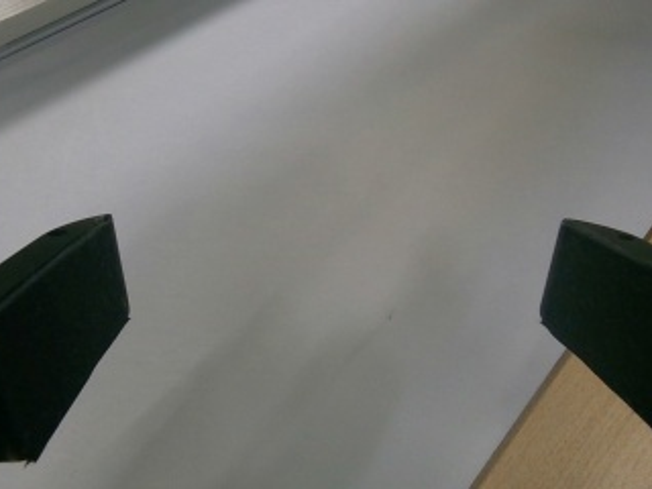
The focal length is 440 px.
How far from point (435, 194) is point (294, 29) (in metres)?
0.113

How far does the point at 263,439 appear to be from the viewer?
11.8cm

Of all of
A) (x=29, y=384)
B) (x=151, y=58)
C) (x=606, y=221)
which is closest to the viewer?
(x=29, y=384)

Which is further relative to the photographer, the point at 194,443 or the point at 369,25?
the point at 369,25

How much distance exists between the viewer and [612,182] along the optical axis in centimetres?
17.3

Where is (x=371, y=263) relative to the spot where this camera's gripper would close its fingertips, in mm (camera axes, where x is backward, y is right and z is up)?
(-37, 11, -4)

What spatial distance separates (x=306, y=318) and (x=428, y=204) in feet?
0.206

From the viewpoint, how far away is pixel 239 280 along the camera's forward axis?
0.143 m

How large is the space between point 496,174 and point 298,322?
9.6cm

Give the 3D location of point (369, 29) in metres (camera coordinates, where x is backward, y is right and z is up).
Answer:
(-0.215, 0.021, 0.104)

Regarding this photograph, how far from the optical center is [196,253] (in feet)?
0.483

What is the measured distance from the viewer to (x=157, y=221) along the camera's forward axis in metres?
0.153

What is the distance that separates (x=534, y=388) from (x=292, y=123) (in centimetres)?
12.8

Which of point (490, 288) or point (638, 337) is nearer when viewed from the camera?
point (638, 337)

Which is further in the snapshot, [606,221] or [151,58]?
[151,58]

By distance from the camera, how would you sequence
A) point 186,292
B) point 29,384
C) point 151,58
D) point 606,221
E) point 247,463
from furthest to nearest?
point 151,58, point 606,221, point 186,292, point 247,463, point 29,384

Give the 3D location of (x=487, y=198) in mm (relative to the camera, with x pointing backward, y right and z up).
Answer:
(-166, 59, 17)

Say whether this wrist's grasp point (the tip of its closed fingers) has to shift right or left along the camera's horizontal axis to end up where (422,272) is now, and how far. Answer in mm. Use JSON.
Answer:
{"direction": "right", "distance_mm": 28}

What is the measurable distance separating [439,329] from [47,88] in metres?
0.188

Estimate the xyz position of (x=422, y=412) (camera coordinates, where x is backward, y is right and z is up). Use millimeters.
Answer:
(-124, 27, -47)

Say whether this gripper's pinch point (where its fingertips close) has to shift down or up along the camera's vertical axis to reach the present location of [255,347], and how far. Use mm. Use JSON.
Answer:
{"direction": "down", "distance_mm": 29}

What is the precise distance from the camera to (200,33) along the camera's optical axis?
0.684ft

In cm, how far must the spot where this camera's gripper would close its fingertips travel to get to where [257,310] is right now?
4.1

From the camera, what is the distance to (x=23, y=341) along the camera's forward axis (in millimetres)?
64

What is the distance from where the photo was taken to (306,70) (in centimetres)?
19.8

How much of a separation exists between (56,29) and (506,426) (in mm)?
245

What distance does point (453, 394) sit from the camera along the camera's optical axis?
128mm
